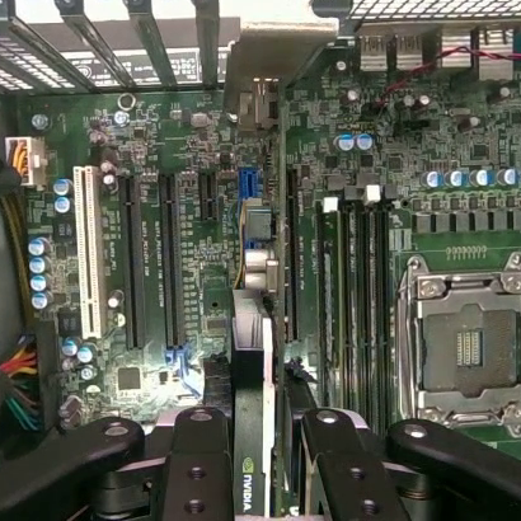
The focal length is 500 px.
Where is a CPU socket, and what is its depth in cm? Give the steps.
Position in the image: (468, 324)
Edges: (464, 274), (471, 425)
Size in pixels = √((471 − 464)² + (425 − 274)²) = 151 px
Physical size ≈ 8.3 cm
Distance from the camera = focal length × physical size ÷ size in pixels = 500 × 8.3 ÷ 151 = 27.5 cm
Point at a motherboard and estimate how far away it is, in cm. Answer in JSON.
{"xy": [423, 223], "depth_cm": 25.9}
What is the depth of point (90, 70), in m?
0.216
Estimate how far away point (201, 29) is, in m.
0.172
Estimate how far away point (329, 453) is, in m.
0.091
